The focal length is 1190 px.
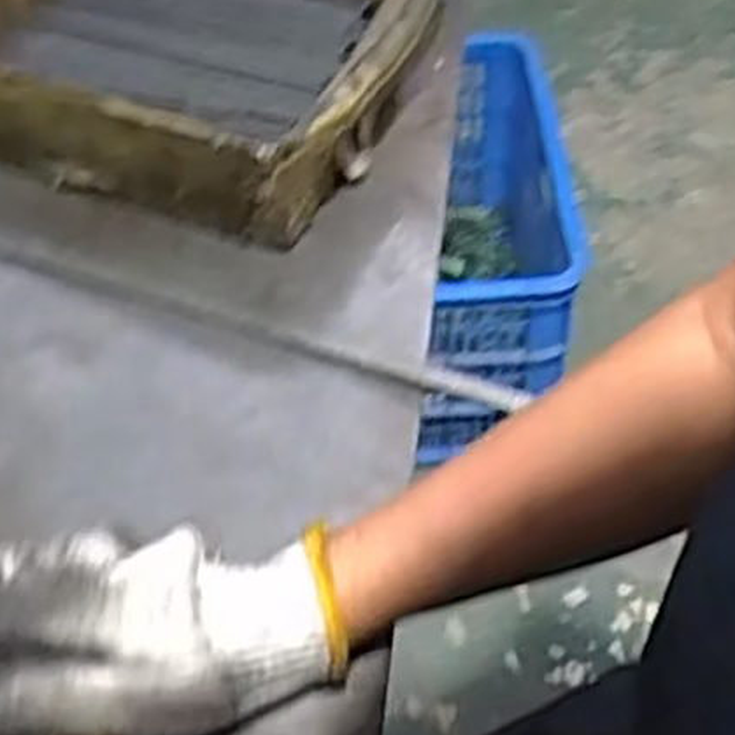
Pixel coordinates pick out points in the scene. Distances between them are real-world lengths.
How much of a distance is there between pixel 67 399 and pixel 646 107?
52.56 inches

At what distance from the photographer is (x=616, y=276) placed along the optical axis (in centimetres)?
153.2

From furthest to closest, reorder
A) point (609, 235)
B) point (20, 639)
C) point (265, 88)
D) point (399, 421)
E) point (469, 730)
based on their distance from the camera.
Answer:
point (609, 235) → point (469, 730) → point (265, 88) → point (399, 421) → point (20, 639)

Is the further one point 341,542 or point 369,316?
point 369,316

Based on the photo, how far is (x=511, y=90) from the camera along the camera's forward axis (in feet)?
4.59

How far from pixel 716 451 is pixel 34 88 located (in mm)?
368

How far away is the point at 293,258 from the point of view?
609 mm

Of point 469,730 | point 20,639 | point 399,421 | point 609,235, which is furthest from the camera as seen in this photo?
point 609,235

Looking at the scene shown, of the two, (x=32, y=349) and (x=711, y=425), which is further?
(x=32, y=349)

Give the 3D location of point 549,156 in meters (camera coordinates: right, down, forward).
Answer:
(0.228, -0.263, 1.457)

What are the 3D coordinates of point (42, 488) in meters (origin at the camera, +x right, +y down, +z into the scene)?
(-0.142, 0.052, 0.533)

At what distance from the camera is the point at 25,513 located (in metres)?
0.53

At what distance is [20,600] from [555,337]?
843 mm

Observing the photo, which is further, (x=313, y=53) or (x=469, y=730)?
(x=469, y=730)

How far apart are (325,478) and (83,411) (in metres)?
0.12

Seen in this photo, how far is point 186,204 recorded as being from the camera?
60.6cm

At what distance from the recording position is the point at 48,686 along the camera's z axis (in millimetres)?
419

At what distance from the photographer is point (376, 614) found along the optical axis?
45.4 centimetres

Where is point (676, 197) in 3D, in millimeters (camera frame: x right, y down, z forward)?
(423, -233, 1598)

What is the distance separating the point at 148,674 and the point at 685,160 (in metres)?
1.37

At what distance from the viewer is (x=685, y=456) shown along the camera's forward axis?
445 mm

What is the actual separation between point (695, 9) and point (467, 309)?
966mm

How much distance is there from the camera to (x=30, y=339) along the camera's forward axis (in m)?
0.59
